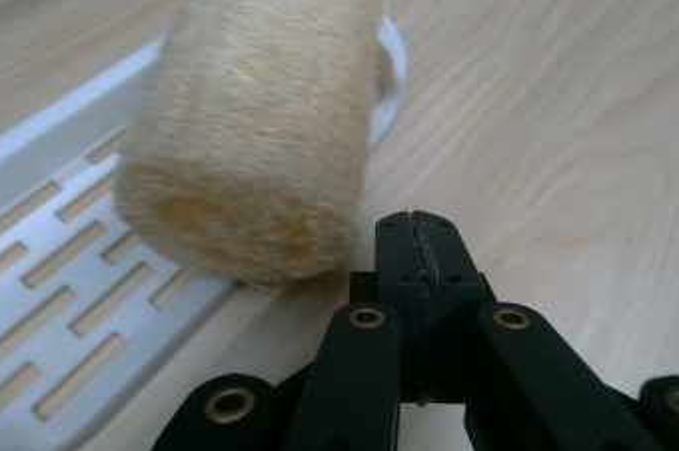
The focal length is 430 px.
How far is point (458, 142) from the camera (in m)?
0.14
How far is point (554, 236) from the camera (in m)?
0.13
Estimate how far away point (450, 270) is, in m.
0.08
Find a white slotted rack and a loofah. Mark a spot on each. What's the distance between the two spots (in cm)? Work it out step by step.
White slotted rack: at (40, 312), depth ≈ 10.3 cm
Loofah: at (250, 132), depth ≈ 7.6 cm
Gap in the image plane ≈ 6.9 cm
Depth gap = 10.3 - 7.6 = 2.7 cm
Distance = sqrt(gap in the image plane^2 + depth gap^2) = sqrt(6.9^2 + 2.7^2) = 7.4 cm
